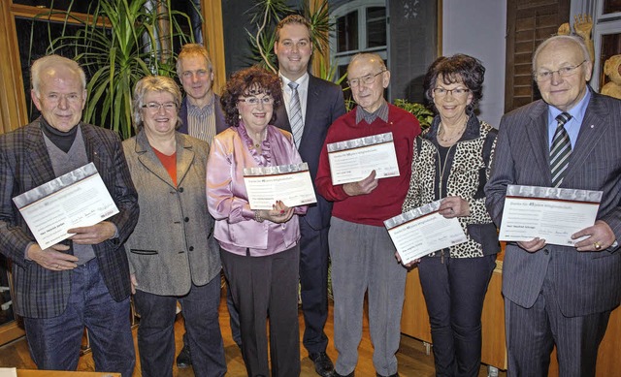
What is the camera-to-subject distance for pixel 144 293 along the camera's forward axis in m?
2.11

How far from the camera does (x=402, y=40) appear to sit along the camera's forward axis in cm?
513

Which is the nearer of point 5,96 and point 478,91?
point 478,91

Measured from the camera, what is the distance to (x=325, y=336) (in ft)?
9.10

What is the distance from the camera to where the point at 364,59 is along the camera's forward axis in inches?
86.7

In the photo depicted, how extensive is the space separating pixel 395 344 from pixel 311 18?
9.23 feet

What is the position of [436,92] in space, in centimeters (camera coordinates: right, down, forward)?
(57, -44, 204)

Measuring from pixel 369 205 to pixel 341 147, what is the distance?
1.09 ft

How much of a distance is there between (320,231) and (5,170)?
5.10ft

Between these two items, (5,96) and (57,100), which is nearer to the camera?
(57,100)

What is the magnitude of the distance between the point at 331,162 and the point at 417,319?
1.34 metres

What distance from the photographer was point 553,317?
175 cm

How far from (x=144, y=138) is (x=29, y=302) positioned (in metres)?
0.84

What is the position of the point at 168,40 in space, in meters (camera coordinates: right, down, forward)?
(-1.07, -1.12, 3.39)

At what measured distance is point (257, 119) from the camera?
6.84 ft

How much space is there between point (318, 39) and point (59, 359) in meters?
3.46

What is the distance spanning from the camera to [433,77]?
204 centimetres

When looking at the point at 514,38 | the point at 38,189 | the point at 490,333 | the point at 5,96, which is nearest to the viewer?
the point at 38,189

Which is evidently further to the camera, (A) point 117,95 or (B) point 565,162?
(A) point 117,95

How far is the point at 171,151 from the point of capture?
85.0 inches

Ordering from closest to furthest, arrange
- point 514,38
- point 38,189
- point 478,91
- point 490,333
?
point 38,189 < point 478,91 < point 490,333 < point 514,38

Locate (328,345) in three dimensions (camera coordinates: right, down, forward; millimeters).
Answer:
(124, 1082, 3092)

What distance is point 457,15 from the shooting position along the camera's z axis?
5.01 meters
